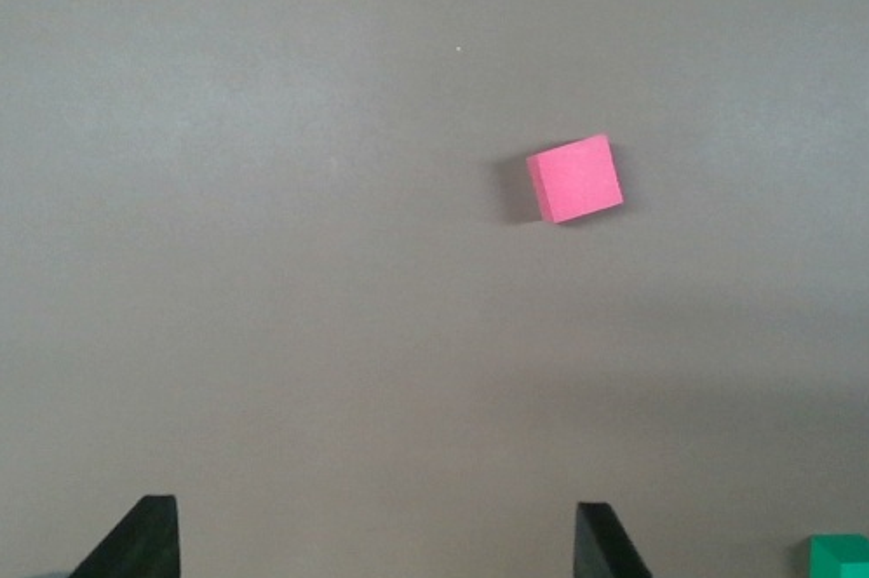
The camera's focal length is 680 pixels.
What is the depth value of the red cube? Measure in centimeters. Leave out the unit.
55.5

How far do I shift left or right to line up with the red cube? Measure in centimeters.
13.8 right

